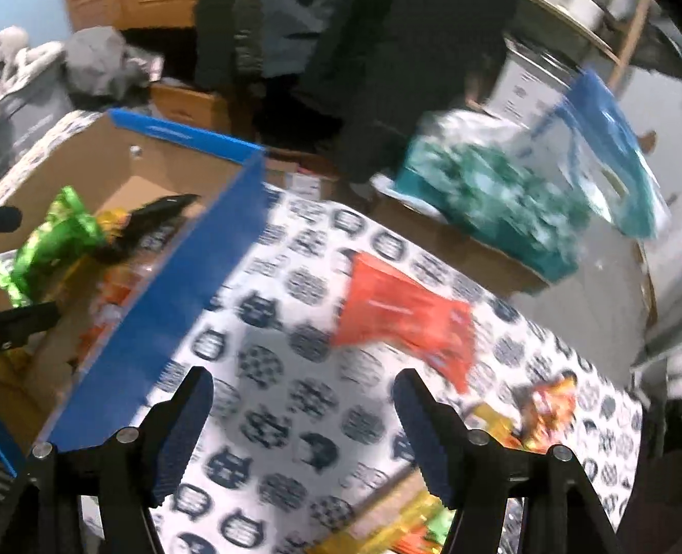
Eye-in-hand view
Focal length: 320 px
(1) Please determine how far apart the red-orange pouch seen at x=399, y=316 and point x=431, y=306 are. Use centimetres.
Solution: Somewhere around 3.1 centimetres.
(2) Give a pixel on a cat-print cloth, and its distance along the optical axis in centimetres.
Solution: x=296, y=352, 27.1 centimetres
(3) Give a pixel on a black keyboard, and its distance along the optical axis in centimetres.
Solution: I can't find the black keyboard in this picture.
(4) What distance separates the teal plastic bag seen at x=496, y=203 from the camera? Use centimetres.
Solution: Approximately 37.1 centimetres.
